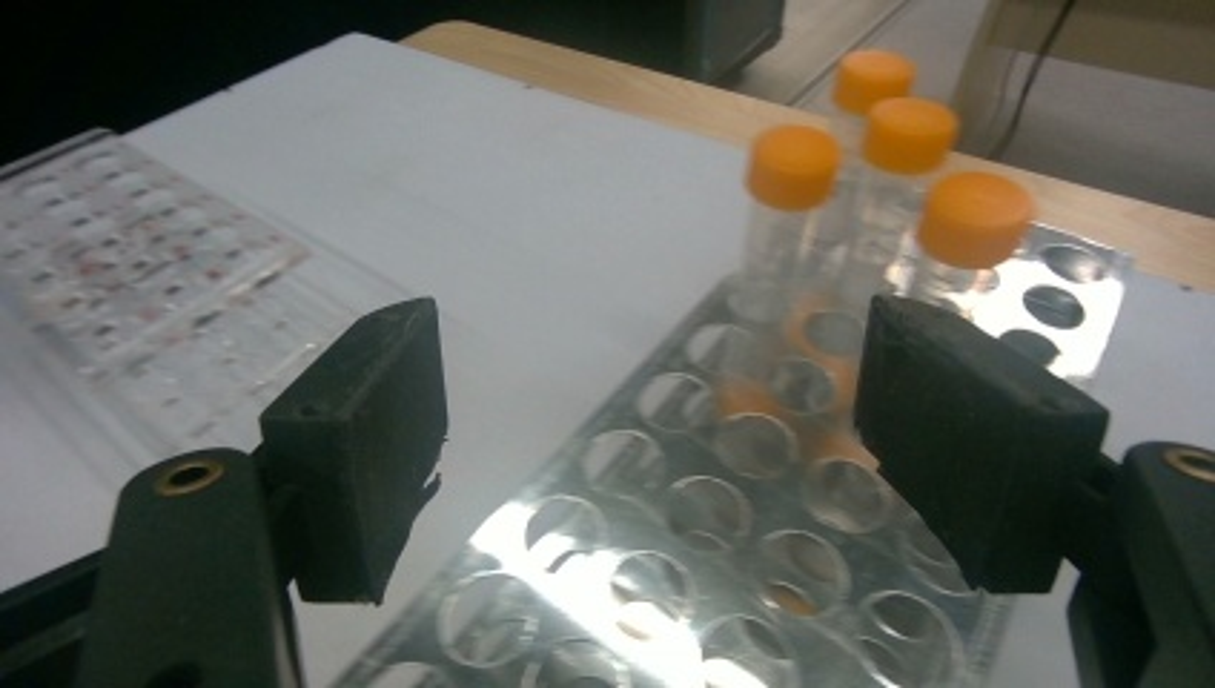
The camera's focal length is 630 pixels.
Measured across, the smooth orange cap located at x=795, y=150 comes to 1.8 cm.
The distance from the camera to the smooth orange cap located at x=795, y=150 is 14.5 cm.
